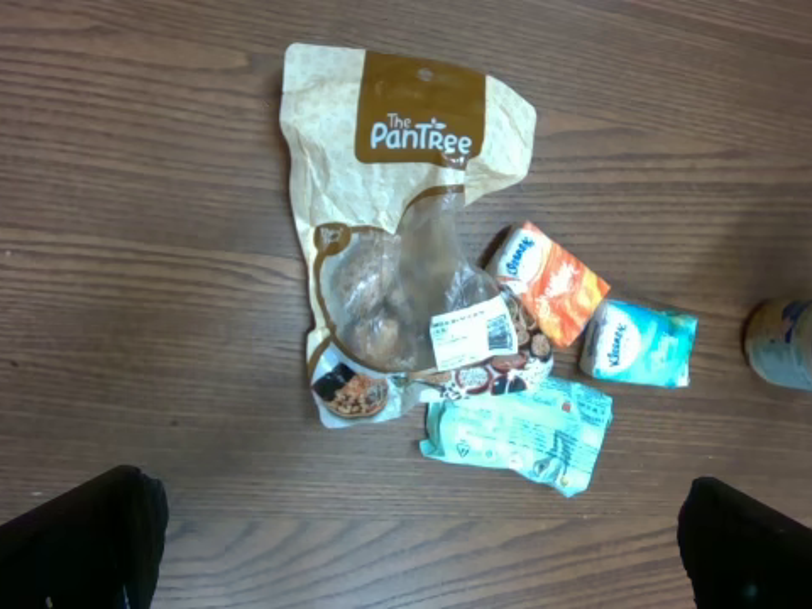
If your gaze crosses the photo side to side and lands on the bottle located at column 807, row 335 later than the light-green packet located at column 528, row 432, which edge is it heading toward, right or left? right
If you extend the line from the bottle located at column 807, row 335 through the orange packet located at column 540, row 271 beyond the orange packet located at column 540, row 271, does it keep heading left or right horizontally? left
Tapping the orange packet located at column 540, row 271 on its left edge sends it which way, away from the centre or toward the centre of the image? away from the centre
